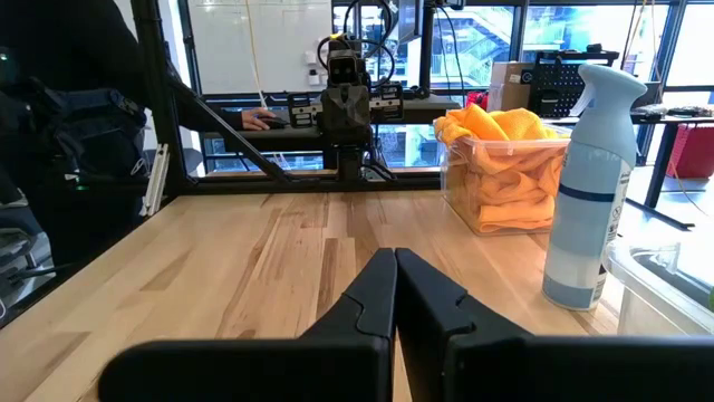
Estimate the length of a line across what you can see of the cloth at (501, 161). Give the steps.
Real size: about 18.4 cm
Edge pixels: (499, 111), (505, 227)
Apparent size = sqrt((505 - 499)^2 + (227 - 111)^2) = 116 px
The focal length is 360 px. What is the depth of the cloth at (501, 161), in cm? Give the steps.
Distance = focal length * real size / apparent size = 360 * 18.4 / 116 = 57.1 cm
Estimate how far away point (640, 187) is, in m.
3.323
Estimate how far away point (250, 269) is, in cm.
47.0
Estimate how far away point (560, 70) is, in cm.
227.5
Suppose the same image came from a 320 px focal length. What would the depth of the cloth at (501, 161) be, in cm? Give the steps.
Distance = focal length * real size / apparent size = 320 * 18.4 / 116 = 50.8 cm
